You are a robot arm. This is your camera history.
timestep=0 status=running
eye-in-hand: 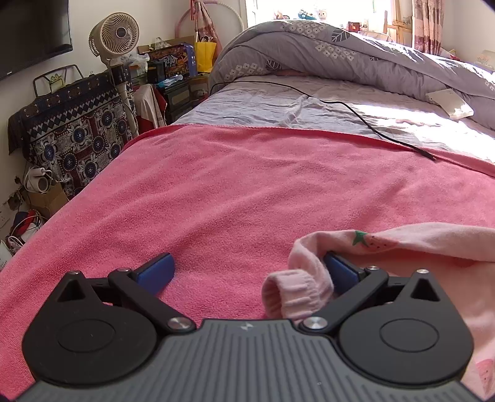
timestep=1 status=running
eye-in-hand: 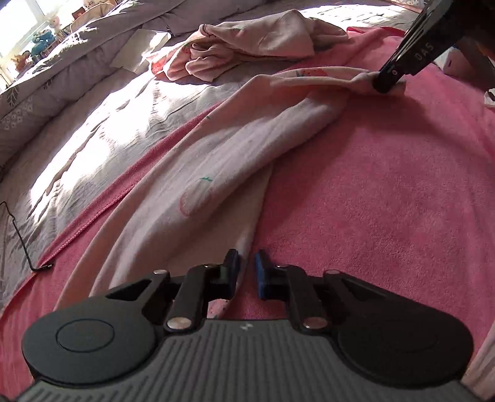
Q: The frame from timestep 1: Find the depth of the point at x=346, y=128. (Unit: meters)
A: ~0.211 meters.
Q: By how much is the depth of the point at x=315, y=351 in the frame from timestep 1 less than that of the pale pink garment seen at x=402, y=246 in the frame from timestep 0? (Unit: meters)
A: 0.069 meters.
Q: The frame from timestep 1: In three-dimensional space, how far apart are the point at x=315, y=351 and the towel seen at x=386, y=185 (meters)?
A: ~0.162 meters.
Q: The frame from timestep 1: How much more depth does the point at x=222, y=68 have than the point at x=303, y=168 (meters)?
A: ~0.135 meters.
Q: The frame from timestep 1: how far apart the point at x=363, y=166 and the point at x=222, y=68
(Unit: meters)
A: ~0.277 meters.
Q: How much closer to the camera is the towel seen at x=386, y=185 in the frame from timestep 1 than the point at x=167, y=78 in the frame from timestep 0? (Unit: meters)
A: 1.258 meters.
